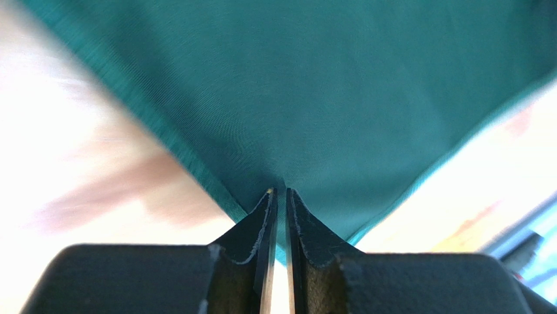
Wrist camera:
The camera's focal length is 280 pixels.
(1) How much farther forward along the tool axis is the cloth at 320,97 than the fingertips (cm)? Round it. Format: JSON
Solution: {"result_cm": 3}
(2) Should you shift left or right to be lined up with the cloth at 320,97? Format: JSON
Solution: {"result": "right"}
